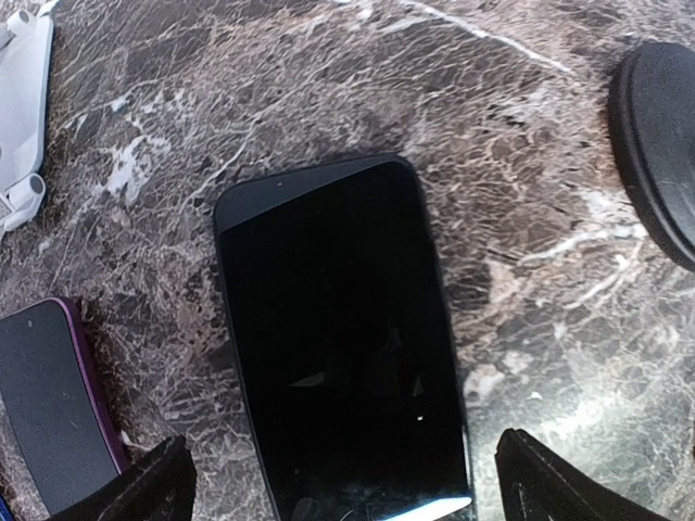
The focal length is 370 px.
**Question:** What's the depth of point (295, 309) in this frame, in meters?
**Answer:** approximately 0.118 m

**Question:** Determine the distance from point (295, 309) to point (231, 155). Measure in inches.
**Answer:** approximately 2.4 in

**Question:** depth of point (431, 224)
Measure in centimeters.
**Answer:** approximately 12.4 cm

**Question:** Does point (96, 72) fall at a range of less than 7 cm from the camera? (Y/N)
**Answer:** N

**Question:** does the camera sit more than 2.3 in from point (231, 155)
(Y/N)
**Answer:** Y

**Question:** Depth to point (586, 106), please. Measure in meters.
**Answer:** approximately 0.122 m

